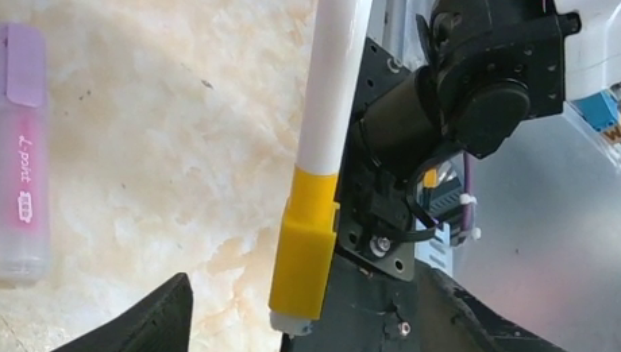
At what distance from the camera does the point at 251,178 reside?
1.109 feet

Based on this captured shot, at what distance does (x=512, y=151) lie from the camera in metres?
0.577

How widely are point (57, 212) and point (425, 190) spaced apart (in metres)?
0.270

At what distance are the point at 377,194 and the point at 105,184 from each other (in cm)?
17.5

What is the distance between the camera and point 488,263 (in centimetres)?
46.1

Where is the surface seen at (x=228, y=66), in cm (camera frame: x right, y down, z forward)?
(-5.1, -6.7, 36.6)

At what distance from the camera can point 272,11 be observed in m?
0.420

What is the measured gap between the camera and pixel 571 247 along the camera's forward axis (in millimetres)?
578

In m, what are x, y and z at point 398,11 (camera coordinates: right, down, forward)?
(0.081, -0.150, 0.541)

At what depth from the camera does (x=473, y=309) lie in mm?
112

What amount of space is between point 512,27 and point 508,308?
0.789 feet

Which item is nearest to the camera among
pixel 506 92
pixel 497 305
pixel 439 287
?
pixel 439 287

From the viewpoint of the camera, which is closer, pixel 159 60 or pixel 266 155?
pixel 159 60

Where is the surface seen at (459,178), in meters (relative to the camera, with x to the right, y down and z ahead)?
(0.122, 0.003, 0.480)

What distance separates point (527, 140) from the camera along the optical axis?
0.611 meters

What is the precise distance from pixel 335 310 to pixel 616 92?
73.8 centimetres

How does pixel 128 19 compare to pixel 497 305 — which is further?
pixel 497 305

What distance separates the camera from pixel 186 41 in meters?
0.351

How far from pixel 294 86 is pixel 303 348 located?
0.587 feet

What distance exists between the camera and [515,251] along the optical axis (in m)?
0.498

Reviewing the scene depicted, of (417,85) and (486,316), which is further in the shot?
(417,85)

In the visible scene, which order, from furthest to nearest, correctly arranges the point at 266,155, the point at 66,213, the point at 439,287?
the point at 266,155, the point at 66,213, the point at 439,287

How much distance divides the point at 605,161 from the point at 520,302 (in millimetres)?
374
